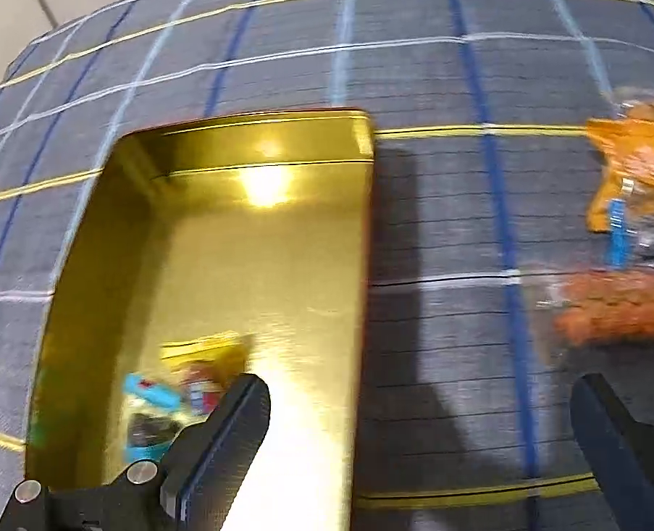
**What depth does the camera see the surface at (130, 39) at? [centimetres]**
Approx. 44.1 centimetres.

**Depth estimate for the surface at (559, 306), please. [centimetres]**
Approx. 19.6 centimetres.

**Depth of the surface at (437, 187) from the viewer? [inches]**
Approx. 10.1 inches.

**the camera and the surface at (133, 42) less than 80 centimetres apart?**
Yep.

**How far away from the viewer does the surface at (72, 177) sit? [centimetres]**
Approx. 34.1 centimetres.

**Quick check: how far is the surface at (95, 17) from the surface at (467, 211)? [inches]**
Approx. 23.8 inches.

